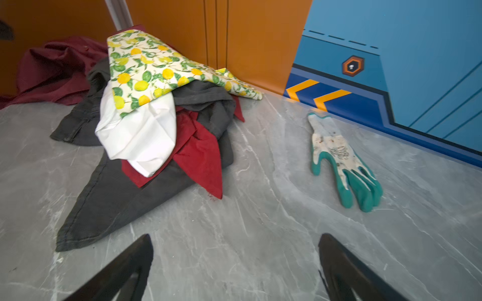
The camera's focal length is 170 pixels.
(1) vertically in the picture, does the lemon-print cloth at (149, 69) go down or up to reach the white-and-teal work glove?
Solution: Down.
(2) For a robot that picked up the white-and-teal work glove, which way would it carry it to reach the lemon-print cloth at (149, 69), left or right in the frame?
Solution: Left.
